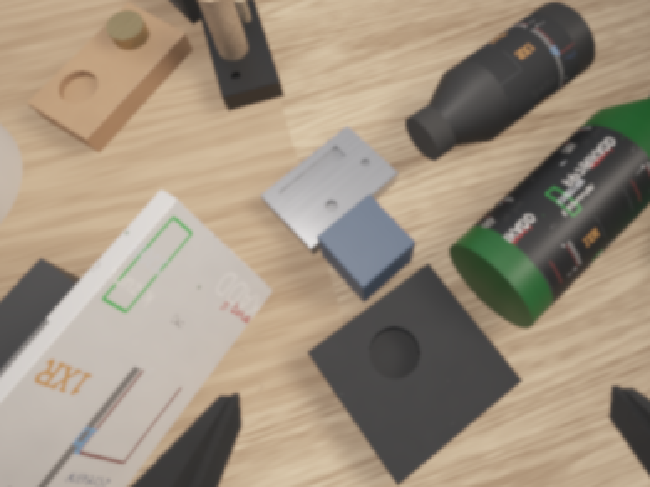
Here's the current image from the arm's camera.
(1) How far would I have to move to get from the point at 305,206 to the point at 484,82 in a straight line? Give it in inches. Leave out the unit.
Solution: 5
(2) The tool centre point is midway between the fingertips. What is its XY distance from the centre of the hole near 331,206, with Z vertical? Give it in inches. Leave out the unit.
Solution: 5
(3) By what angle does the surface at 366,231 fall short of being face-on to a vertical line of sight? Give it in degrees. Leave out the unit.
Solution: 0
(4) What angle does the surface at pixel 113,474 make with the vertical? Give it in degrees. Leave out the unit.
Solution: 19
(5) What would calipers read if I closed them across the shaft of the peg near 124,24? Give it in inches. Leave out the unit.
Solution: 1
